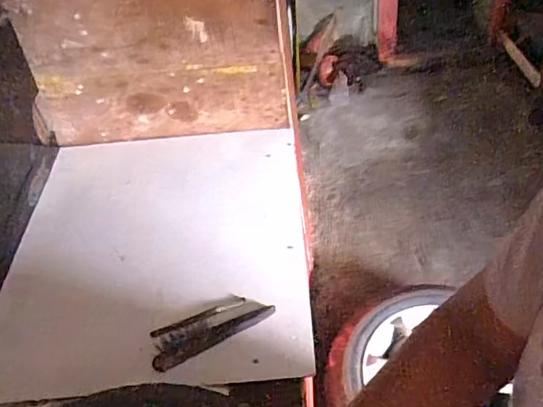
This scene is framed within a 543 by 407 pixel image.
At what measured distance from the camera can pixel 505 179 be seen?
6.418 ft

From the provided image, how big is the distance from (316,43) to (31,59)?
4.697 feet

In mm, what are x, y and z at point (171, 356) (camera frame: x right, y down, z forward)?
(-156, 241, 824)

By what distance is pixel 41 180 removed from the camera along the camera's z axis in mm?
1103

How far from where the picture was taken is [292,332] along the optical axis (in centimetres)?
84.1

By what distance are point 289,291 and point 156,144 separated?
51.9 centimetres

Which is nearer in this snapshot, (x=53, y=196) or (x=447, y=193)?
(x=53, y=196)

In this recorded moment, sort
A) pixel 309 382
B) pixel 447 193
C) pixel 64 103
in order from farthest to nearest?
pixel 447 193
pixel 64 103
pixel 309 382

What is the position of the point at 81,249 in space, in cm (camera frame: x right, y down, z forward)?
(-35.9, 8.7, 100.4)

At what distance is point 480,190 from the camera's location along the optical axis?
6.416 ft

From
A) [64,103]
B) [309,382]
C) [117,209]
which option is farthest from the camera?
[64,103]

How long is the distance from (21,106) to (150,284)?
1.713 ft

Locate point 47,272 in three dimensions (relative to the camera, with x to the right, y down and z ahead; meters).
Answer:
(-0.408, 0.126, 0.969)

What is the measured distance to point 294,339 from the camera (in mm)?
833

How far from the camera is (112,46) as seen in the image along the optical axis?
1.090 metres

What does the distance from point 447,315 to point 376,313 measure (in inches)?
36.69

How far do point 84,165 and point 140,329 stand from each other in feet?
1.504

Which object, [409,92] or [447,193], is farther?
[409,92]

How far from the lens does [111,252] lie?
1003 mm

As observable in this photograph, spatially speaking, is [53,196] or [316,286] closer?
[53,196]

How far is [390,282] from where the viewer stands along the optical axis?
165.8 centimetres

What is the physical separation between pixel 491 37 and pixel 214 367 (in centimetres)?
207.7

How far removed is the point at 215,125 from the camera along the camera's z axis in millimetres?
1207
